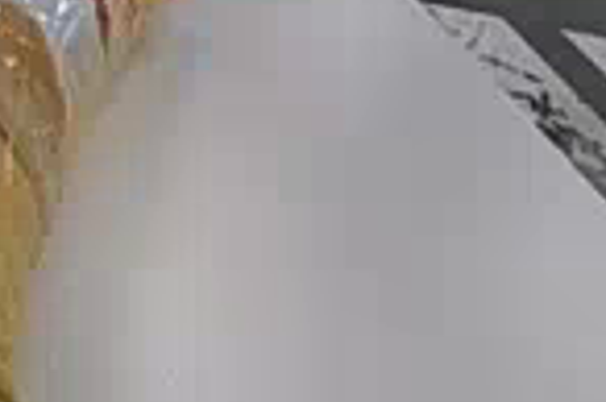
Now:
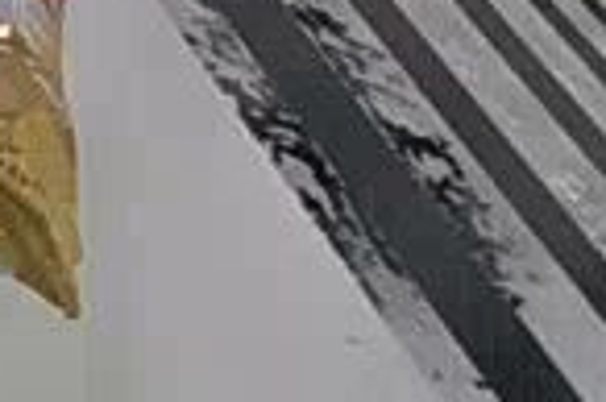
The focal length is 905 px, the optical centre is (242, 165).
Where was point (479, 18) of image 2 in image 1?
out of view
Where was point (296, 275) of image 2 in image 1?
out of view
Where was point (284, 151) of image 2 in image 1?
hidden
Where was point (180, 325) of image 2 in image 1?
out of view
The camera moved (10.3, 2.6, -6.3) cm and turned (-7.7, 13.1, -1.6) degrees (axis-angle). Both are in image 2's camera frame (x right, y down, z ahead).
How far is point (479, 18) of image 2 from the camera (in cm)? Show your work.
Same point in image 1: out of view, so can't triangulate
Depth by eye ≈ 370.1 cm
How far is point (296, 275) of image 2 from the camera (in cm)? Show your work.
Same point in image 1: out of view, so can't triangulate
Depth by eye ≈ 44.5 cm
